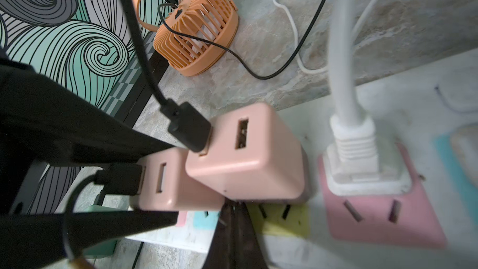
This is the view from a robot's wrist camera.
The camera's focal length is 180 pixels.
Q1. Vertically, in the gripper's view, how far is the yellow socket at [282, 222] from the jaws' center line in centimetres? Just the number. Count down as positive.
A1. 0.4

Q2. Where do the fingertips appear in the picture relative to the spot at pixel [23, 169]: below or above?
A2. below

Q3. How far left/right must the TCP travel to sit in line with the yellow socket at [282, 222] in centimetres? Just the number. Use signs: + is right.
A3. 2.7

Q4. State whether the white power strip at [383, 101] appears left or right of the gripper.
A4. right

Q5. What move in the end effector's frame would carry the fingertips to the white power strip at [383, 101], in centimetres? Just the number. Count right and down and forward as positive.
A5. [7.6, -5.3, 2.0]

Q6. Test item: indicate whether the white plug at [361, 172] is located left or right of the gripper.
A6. right

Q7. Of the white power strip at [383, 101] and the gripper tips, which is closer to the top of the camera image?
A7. the white power strip at [383, 101]

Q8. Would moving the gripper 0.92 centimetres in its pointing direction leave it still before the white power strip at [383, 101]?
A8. yes

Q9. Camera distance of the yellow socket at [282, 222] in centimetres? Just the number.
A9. 9.4

